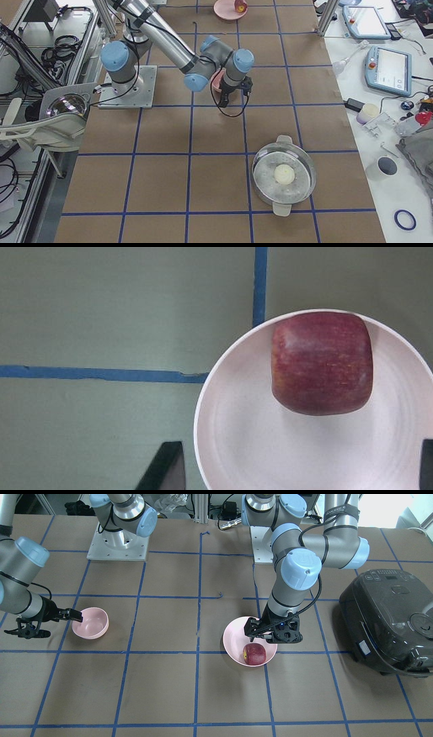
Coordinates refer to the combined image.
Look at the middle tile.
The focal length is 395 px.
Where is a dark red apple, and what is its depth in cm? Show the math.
Position in the image: (322, 361)
Endpoints: (322, 311), (322, 415)
Size in the image = 415 − 311 = 104 px
Actual size ≈ 7.0 cm
Depth = focal length × actual size ÷ size in the image = 395 × 7.0 ÷ 104 = 26.6 cm
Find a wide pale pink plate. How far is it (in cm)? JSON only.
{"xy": [317, 476], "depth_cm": 33.5}
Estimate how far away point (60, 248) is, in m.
0.31
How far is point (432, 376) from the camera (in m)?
0.30
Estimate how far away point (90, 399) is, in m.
0.33
